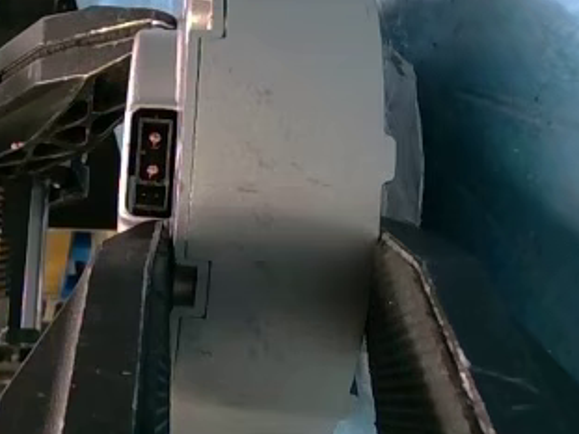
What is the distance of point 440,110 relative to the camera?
13.2cm

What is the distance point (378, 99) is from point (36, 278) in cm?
13.6

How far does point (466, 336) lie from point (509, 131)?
0.054m

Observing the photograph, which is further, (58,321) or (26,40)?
(26,40)

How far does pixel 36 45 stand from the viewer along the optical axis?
0.531ft

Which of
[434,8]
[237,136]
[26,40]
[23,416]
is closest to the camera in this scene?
[23,416]

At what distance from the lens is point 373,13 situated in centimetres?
9.7

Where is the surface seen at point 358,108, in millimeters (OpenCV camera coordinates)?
(8, -13, 92)

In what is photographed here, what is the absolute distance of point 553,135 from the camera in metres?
0.108

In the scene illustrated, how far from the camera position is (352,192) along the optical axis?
91 millimetres

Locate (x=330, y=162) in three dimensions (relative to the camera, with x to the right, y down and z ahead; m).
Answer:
(0.005, -0.007, 0.090)

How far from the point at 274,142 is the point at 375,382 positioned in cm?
3.1

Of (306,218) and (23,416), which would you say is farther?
(306,218)

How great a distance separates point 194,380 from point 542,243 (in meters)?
0.053

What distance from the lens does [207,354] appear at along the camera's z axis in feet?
0.309

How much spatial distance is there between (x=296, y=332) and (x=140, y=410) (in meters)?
0.033

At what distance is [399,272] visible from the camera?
0.271 ft

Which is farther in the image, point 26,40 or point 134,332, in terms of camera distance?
point 26,40

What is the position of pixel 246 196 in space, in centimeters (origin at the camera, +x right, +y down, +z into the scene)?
(-0.5, -0.2, 8.8)

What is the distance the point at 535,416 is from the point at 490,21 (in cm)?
7.3

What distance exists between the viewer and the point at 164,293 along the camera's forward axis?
8.2 cm

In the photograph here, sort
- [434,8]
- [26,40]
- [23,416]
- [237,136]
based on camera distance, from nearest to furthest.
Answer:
[23,416] → [237,136] → [434,8] → [26,40]

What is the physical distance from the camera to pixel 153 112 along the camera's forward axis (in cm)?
9.4
